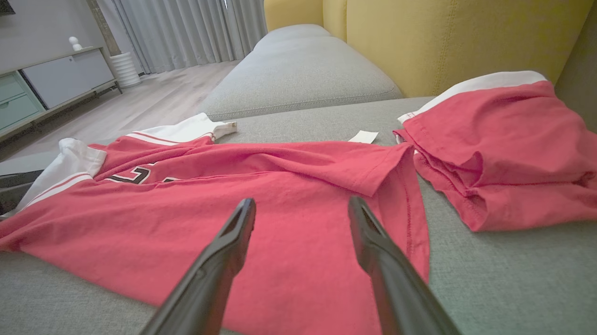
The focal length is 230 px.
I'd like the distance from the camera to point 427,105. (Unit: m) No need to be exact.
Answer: 0.28 meters
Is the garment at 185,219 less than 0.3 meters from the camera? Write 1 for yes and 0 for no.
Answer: 1
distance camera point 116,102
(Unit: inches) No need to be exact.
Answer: 91 inches
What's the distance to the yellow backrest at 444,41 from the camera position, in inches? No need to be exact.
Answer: 19 inches
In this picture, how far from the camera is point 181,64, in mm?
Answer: 3485 millimeters
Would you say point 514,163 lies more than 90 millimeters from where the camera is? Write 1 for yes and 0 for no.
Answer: 1
